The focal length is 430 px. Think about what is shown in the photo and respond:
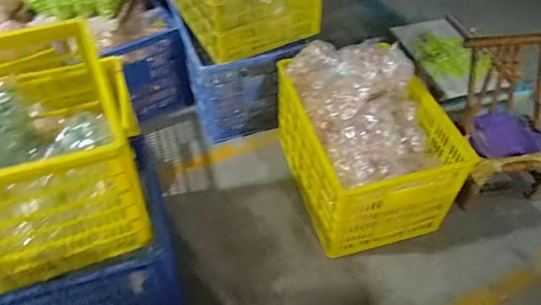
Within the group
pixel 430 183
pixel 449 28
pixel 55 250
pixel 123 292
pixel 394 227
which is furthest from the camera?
pixel 449 28

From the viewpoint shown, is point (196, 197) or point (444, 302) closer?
point (444, 302)

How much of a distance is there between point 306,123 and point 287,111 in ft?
0.628

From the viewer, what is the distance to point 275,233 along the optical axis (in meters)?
1.551

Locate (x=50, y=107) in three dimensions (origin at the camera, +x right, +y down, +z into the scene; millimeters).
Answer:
(-752, -155, 1455)

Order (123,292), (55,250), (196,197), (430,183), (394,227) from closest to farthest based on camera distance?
(55,250) < (123,292) < (430,183) < (394,227) < (196,197)

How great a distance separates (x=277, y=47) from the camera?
1586 mm

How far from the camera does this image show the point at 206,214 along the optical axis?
5.206 feet

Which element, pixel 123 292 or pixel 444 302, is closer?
pixel 123 292

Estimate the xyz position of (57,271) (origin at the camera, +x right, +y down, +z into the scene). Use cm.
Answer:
(-50.8, 28.3, 101.7)

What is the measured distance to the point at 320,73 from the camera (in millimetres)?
1407

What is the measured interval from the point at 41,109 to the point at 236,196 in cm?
74.3

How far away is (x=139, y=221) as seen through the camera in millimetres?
1036

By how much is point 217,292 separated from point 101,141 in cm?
61.7

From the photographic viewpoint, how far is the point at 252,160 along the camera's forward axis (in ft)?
5.522

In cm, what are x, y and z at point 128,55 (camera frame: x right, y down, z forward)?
(-55.2, -37.6, 165.9)

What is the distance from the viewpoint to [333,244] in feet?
4.622

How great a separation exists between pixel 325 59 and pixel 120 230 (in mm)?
814

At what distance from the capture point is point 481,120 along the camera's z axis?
61.99 inches

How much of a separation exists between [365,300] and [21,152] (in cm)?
109.7

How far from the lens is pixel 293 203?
1599 mm

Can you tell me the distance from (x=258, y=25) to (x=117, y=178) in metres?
0.873

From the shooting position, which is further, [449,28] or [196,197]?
[449,28]
